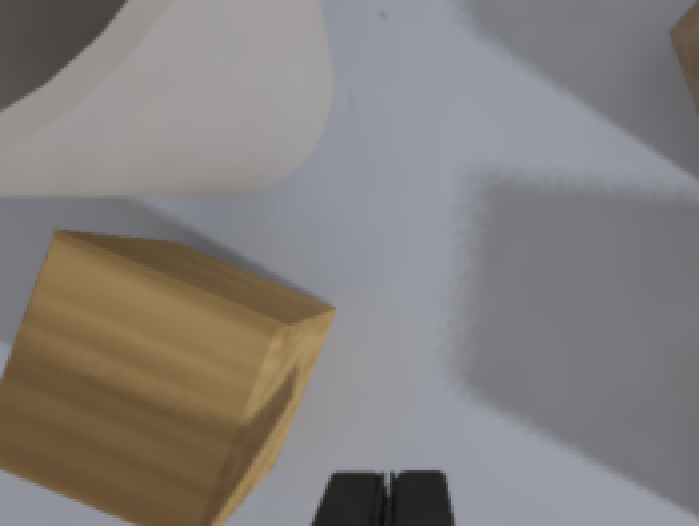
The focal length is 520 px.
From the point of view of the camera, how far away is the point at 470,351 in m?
0.124

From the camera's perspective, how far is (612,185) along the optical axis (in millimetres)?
118

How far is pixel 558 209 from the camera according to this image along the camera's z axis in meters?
0.121

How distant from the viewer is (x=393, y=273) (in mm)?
128

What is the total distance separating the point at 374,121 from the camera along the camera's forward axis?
130mm

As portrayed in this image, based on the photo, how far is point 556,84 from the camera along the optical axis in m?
0.121

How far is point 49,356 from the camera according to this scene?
0.316ft
